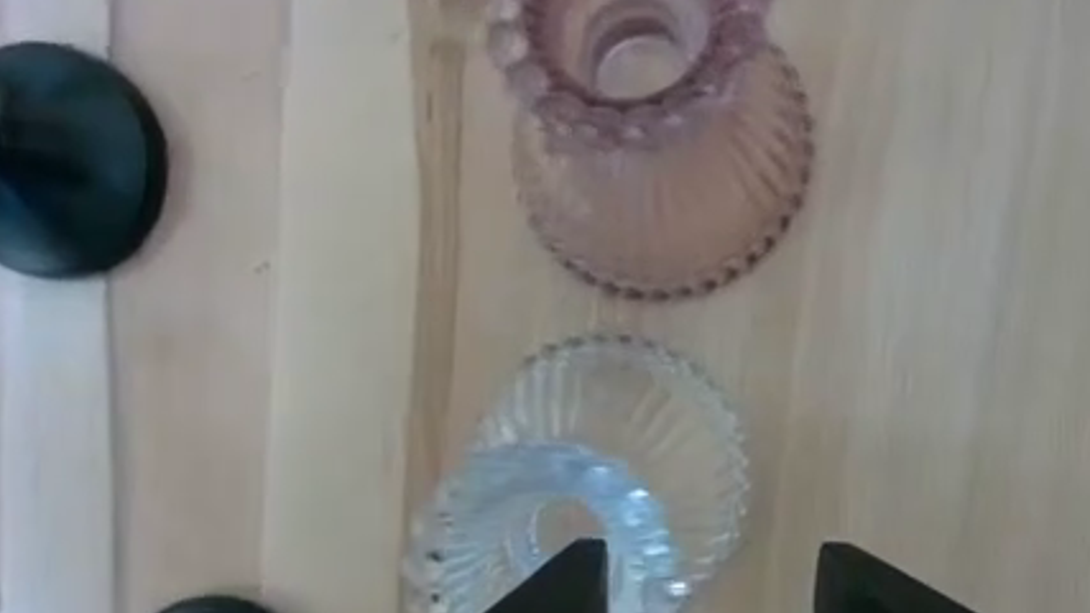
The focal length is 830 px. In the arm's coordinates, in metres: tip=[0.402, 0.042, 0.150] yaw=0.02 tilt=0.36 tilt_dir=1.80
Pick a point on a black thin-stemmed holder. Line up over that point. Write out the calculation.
Black thin-stemmed holder: at (47, 131)
Where the gripper would land: (713, 511)
Error right in the image ≈ -0.189 m
Error up in the image ≈ 0.107 m
Image right, in the arm's axes = (cos(yaw), sin(yaw)) = (cos(0.02), sin(0.02)) = (1.000, 0.020)
Image up, in the arm's axes = (-sin(yaw), cos(yaw)) = (-0.020, 1.000)
Move = error right × image right + error up × image up = -0.189 × (1.000, 0.020) + 0.107 × (-0.020, 1.000) = (-0.191, 0.103) m
Target = tip + move = (0.402, 0.042) + (-0.191, 0.103) = (0.211, 0.145) m
Distance to move = √((-0.191)² + 0.103²) = 0.217 m
Lined up before the move (within 0.02 m)? 0.217 ≥ 0.02, so no
